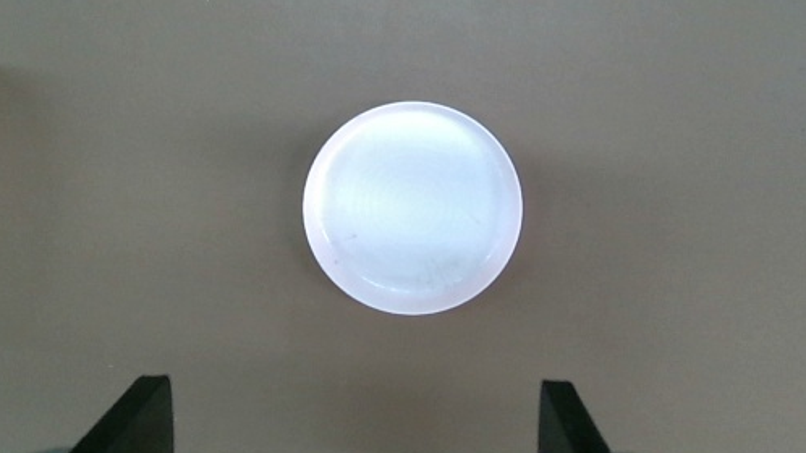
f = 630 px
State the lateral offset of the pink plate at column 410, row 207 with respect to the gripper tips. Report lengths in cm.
2.1 cm to the right to line up with the pink plate at column 410, row 207.

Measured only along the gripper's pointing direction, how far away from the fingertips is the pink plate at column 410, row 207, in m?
About 0.380 m.

